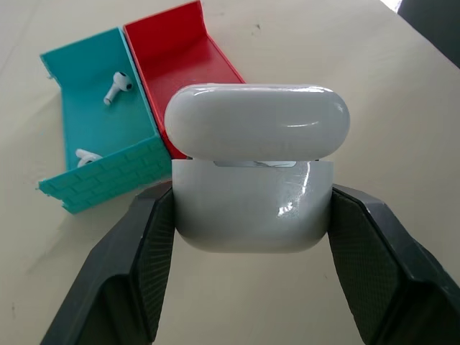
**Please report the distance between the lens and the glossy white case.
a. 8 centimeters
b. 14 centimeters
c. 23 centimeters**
a

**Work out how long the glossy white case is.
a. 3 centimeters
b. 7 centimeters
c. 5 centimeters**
c

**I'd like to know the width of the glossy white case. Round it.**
3 centimeters.

